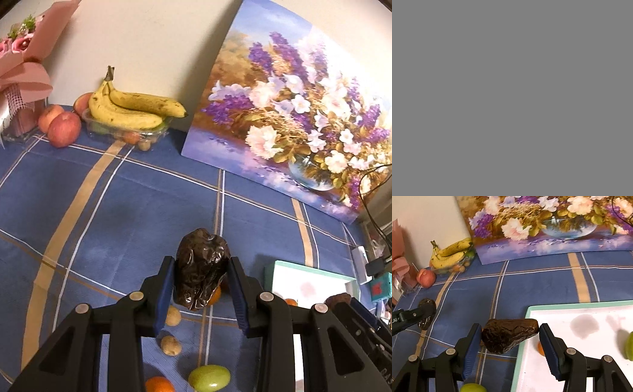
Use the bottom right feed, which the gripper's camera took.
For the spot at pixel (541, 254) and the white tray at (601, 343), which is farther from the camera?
The spot at pixel (541, 254).
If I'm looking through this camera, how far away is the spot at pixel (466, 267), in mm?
476 mm.
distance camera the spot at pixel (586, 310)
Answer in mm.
229 mm.
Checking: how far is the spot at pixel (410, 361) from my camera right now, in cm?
5.4 cm.
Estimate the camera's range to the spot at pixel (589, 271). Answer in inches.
11.5 in.
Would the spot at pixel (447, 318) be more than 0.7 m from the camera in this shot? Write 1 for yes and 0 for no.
0
